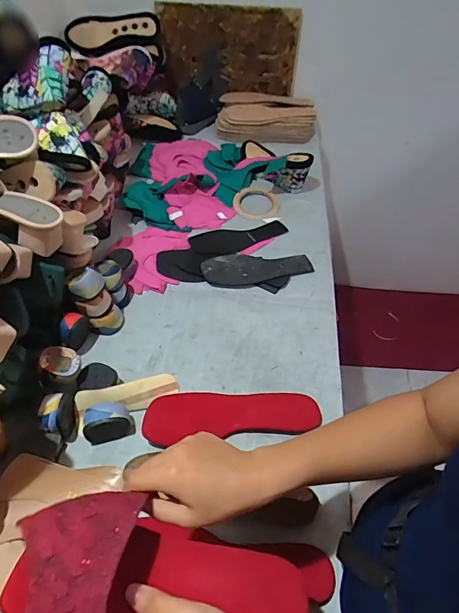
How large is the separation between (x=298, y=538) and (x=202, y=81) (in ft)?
3.787

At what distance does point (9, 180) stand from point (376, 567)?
702 mm

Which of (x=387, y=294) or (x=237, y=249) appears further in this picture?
(x=387, y=294)

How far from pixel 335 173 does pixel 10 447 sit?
1.366 metres

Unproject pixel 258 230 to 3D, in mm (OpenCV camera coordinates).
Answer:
(64, -166, 878)

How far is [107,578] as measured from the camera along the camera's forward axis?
0.942ft

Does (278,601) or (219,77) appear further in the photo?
(219,77)

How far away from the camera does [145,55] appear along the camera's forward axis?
3.232 ft

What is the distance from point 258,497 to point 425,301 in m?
1.663

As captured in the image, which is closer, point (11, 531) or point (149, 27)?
point (11, 531)

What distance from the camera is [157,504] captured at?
35.1cm

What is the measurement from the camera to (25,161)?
0.603 metres

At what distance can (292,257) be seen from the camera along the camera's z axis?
799 mm

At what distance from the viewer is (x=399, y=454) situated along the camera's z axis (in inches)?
14.49

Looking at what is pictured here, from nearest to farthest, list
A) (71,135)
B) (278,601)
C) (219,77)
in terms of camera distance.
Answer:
(278,601) < (71,135) < (219,77)

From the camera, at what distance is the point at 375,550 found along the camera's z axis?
38.7 centimetres

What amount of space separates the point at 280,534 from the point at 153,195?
693mm

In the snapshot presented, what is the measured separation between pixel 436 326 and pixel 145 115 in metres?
1.372

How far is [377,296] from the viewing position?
177.8cm

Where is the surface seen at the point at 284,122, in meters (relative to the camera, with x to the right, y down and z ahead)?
(0.152, -0.504, 1.113)

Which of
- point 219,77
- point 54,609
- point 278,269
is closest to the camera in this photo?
point 54,609

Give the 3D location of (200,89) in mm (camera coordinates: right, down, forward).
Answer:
(-83, -624, 1163)

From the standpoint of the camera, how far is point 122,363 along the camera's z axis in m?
0.654
